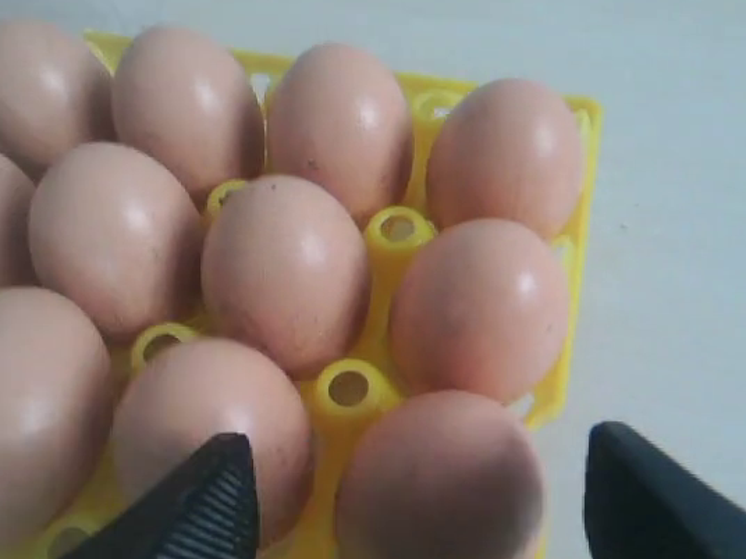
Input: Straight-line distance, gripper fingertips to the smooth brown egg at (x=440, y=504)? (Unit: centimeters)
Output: 0.8 centimeters.
